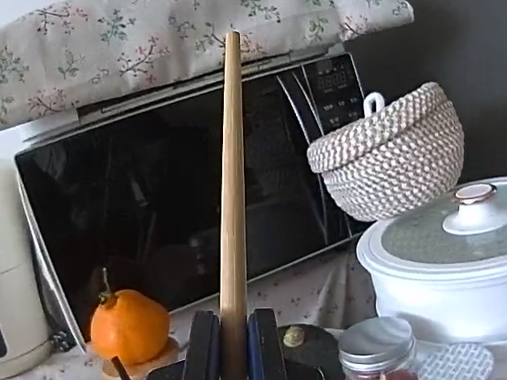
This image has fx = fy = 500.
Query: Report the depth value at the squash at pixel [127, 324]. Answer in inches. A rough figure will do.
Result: 17
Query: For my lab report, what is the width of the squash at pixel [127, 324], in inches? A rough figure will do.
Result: 3
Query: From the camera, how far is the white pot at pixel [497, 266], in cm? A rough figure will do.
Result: 31
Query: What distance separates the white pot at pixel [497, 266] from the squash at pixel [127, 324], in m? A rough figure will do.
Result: 0.32
